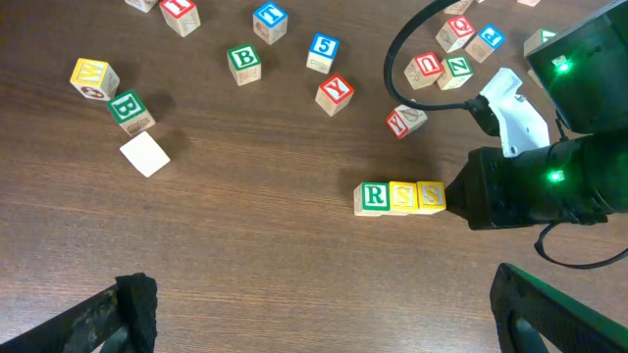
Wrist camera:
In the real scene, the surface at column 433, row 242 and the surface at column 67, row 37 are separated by 0.485 m, point to point.
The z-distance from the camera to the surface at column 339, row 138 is 0.380 m.
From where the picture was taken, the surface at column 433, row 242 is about 0.359 m away.
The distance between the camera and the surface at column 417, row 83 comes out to 0.406 m.
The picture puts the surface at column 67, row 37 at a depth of 0.368 m.
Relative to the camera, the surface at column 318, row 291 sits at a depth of 0.326 m.
